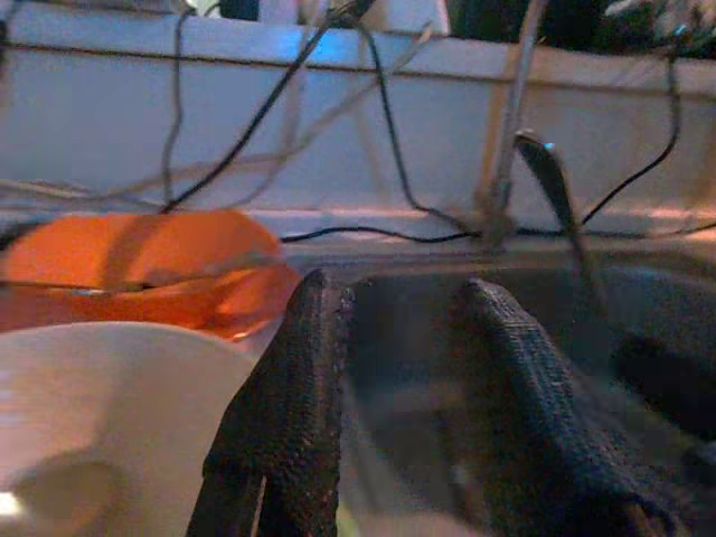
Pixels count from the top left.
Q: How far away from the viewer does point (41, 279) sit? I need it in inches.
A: 11.9
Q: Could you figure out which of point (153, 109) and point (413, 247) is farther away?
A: point (413, 247)
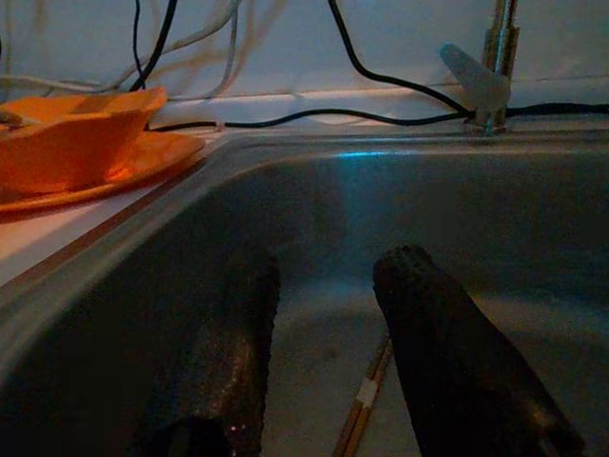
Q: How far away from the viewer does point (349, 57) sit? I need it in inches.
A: 15.8
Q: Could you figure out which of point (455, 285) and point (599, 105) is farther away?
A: point (599, 105)
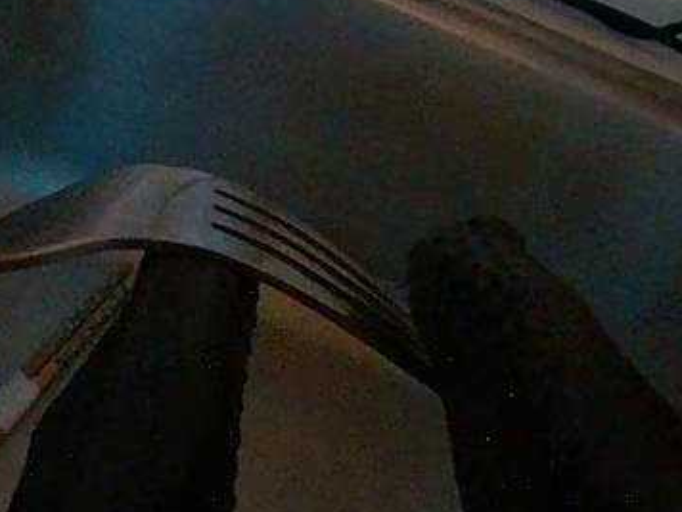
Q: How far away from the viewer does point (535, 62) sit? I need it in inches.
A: 11.6
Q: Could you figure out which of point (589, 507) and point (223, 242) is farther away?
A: point (223, 242)
